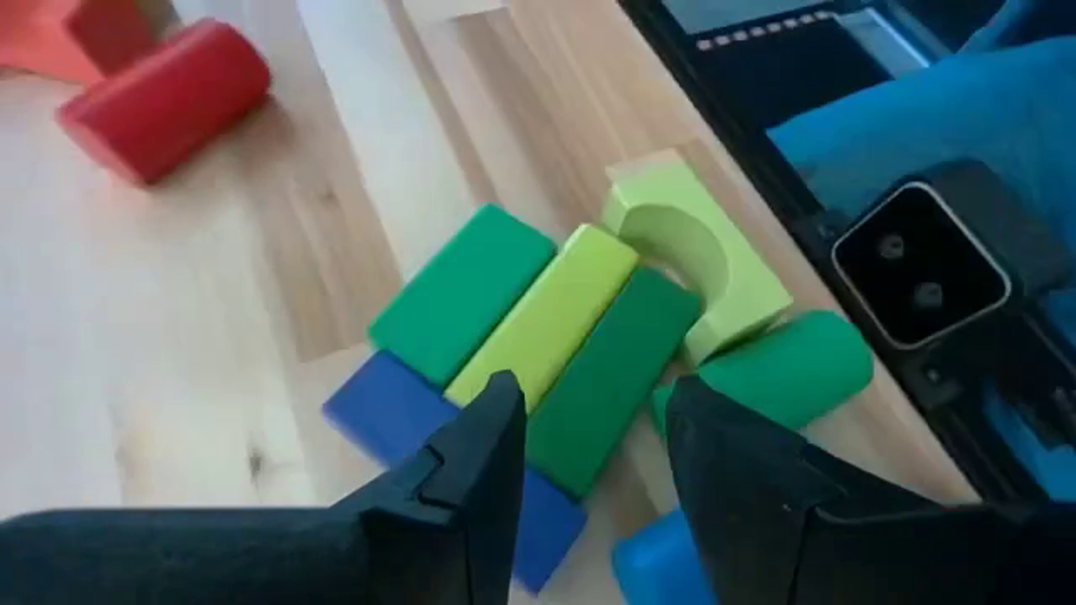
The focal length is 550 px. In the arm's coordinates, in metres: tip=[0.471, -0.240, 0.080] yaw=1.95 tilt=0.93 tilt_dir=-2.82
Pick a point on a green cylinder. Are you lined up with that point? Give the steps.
Green cylinder: pixel (782, 370)
Going straight down, the gripper lands at: (567, 469)
Offset right in the picture: about 0.061 m
Offset up in the picture: about 0.025 m
Picture right, in the arm's axes = (cos(yaw), sin(yaw)) = (cos(1.95), sin(1.95)) = (-0.370, 0.929)
Picture up, in the arm's axes = (-sin(yaw), cos(yaw)) = (-0.929, -0.370)
Move = offset right * picture right + offset up * picture up = 0.061 * (-0.370, 0.929) + 0.025 * (-0.929, -0.370) = (-0.046, 0.047) m
Target = tip + move = (0.471, -0.240) + (-0.046, 0.047) = (0.425, -0.193) m
Distance to move = sqrt((-0.046)^2 + 0.047^2) = 0.066 m
Lined up (within 0.02 m)? 0.066 >= 0.02, so no
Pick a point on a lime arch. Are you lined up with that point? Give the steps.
Lime arch: pixel (706, 252)
Going straight down, the gripper lands at: (567, 469)
Offset right in the picture: about 0.044 m
Offset up in the picture: about 0.065 m
Picture right, in the arm's axes = (cos(yaw), sin(yaw)) = (cos(1.95), sin(1.95)) = (-0.370, 0.929)
Picture up, in the arm's axes = (-sin(yaw), cos(yaw)) = (-0.929, -0.370)
Move = offset right * picture right + offset up * picture up = 0.044 * (-0.370, 0.929) + 0.065 * (-0.929, -0.370) = (-0.077, 0.017) m
Target = tip + move = (0.471, -0.240) + (-0.077, 0.017) = (0.394, -0.223) m
Distance to move = sqrt((-0.077)^2 + 0.017^2) = 0.079 m
Lined up (within 0.02 m)? 0.079 >= 0.02, so no
